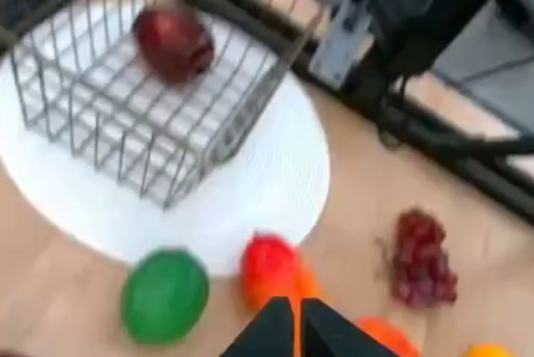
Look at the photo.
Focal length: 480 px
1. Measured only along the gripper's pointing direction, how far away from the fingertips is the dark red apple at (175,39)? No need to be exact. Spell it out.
Seventeen inches
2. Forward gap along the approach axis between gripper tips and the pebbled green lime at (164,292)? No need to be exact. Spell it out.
Nine inches
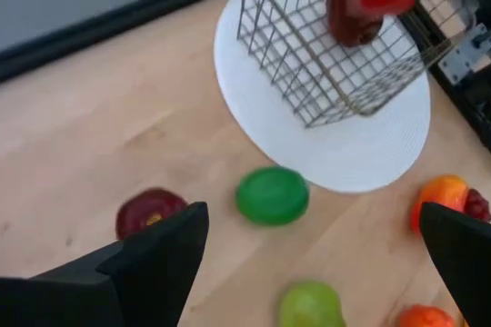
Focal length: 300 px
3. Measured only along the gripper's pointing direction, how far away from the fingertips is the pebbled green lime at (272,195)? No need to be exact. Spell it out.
Seven inches
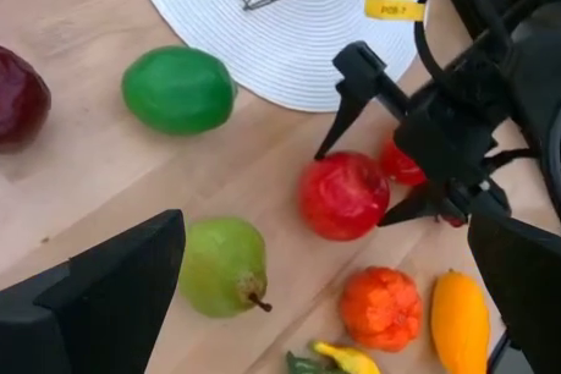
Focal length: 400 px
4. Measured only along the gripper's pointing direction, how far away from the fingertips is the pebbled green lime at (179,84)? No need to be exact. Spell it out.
Seven inches
